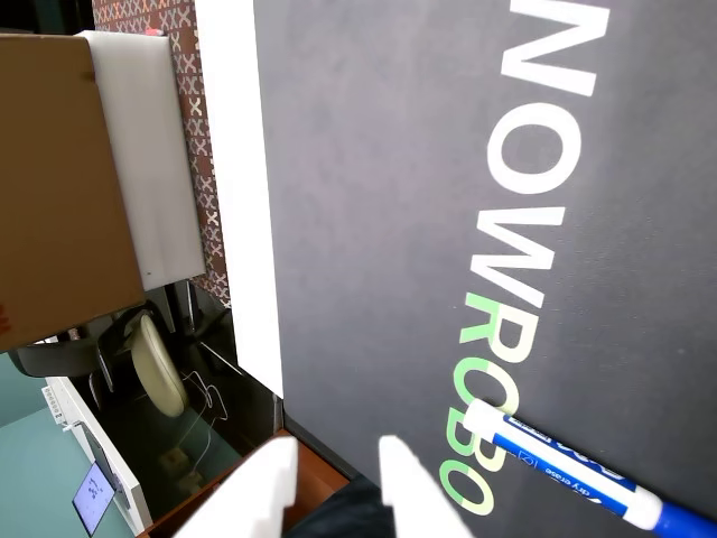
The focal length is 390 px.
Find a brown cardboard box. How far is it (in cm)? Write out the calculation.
Pixel: (68, 263)
Edge pixels: (71, 37), (71, 326)
Span in pixels = 326 − 37 = 289 px
Actual span ≈ 42.7 cm
Depth = focal length × actual span ÷ span in pixels = 390 × 42.7 ÷ 289 = 57.6 cm
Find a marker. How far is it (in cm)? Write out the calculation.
Pixel: (566, 465)
Edge pixels: (581, 493), (596, 463)
Span in pixels = √((596 − 581)² + (493 − 463)²) = 34 px
Actual span ≈ 1.6 cm
Depth = focal length × actual span ÷ span in pixels = 390 × 1.6 ÷ 34 = 18.4 cm
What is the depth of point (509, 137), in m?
0.18
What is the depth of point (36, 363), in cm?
175.7
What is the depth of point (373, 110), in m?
0.23
